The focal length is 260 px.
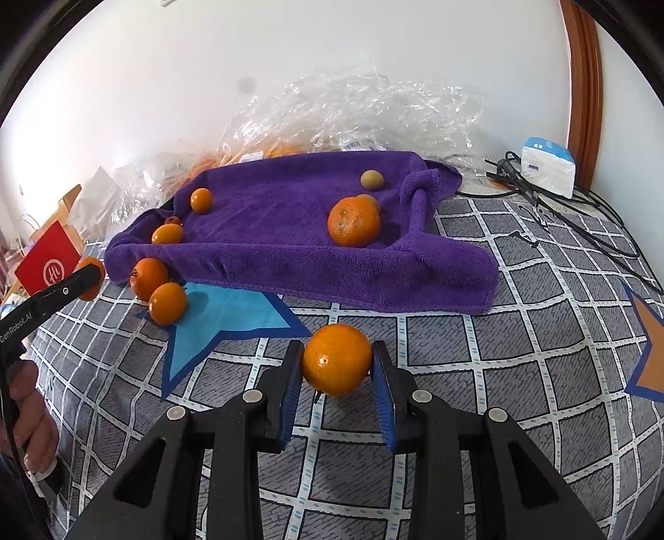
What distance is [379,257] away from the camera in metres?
0.14

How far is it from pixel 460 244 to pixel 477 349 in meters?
0.06

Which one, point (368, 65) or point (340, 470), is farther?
point (368, 65)

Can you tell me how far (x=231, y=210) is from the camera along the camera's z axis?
289mm

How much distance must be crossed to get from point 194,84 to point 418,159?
1.629ft

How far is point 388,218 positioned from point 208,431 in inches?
8.35

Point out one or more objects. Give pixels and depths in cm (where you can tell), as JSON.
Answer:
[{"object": "red box", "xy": [45, 261]}, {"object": "smaller orange", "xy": [337, 366], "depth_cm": 10.1}]

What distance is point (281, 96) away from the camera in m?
0.34

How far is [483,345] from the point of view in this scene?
12.9 cm

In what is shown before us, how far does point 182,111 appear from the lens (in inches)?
15.77

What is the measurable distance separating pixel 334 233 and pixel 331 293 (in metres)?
0.05

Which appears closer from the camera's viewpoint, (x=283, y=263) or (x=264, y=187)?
(x=283, y=263)

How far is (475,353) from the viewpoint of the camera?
126 mm

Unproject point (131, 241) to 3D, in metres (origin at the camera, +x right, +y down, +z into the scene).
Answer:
(-0.247, -0.050, 0.232)

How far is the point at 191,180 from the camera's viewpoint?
33.4 cm

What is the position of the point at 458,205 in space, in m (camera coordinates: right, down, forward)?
(0.125, -0.080, 0.234)

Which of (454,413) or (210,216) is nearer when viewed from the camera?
(454,413)

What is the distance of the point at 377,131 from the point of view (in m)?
0.32
